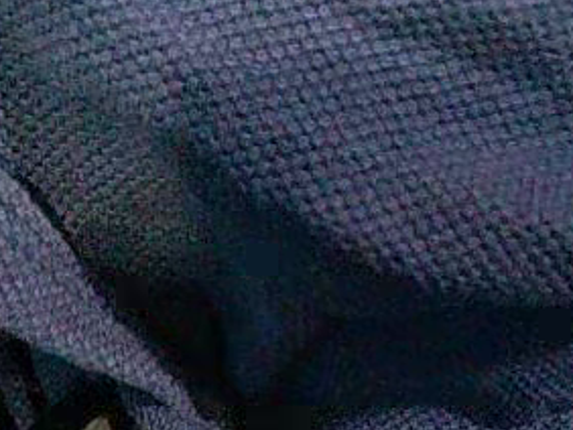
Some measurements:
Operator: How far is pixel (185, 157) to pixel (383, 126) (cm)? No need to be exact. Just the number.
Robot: 2
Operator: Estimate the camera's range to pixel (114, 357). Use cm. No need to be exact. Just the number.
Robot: 9
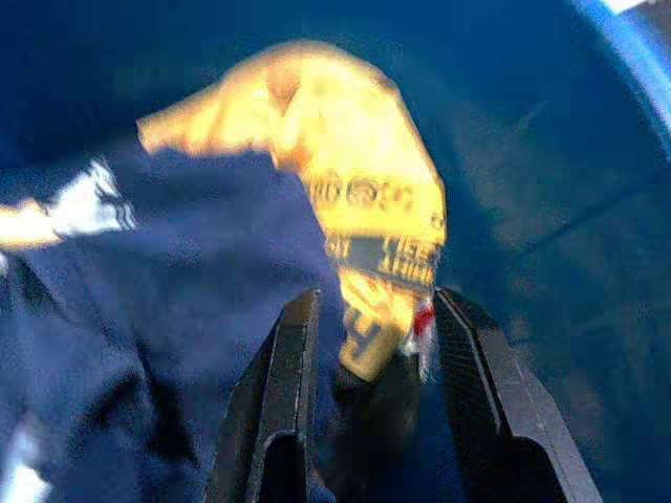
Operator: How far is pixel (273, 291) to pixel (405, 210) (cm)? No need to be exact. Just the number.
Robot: 8
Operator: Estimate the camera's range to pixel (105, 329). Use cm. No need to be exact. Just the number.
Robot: 13
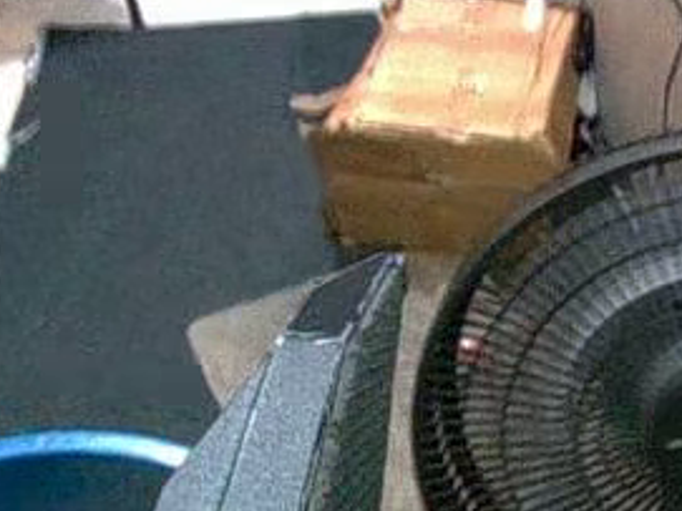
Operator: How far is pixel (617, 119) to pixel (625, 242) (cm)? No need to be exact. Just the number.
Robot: 84
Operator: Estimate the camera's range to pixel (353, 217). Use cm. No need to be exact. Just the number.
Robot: 129
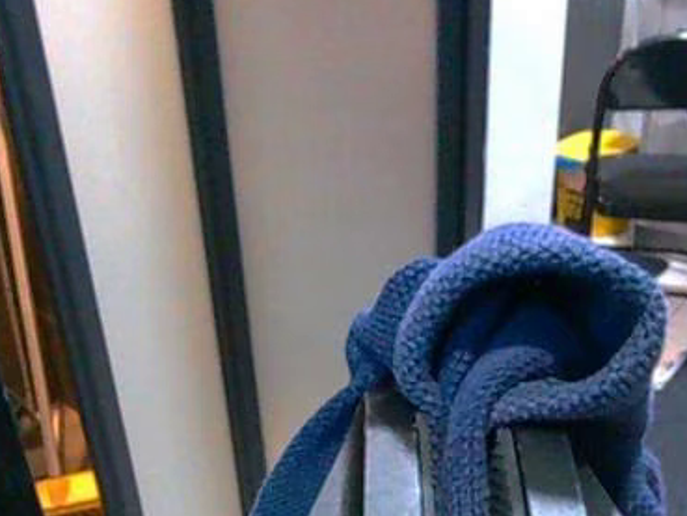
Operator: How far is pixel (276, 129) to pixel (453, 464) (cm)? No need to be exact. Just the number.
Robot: 81
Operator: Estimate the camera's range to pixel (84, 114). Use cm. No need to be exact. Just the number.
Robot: 66
